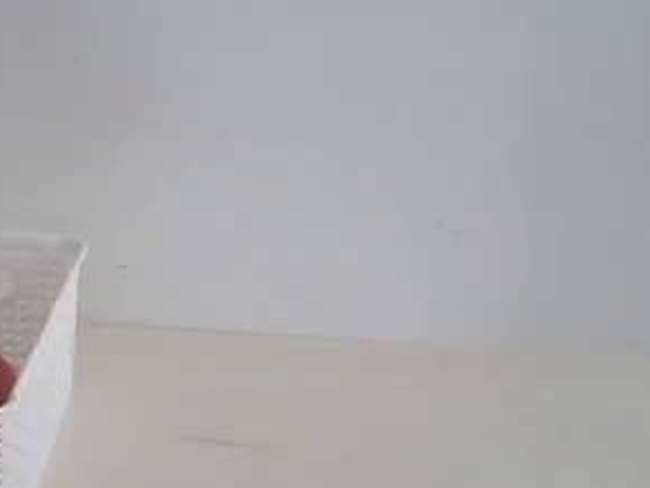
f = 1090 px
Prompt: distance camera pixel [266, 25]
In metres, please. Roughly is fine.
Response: Roughly 0.65 metres.

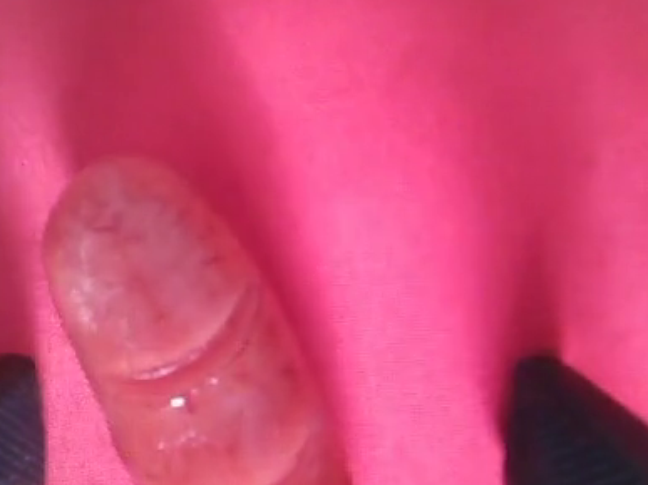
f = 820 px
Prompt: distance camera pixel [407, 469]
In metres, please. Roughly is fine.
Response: Roughly 0.13 metres.

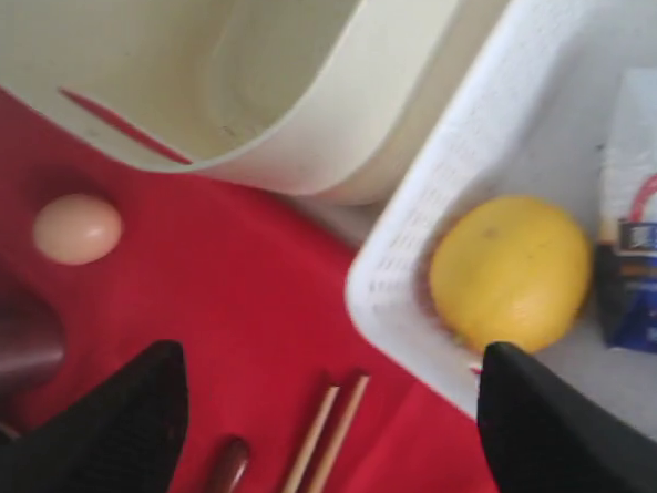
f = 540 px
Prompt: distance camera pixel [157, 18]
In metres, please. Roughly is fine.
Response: Roughly 0.29 metres.

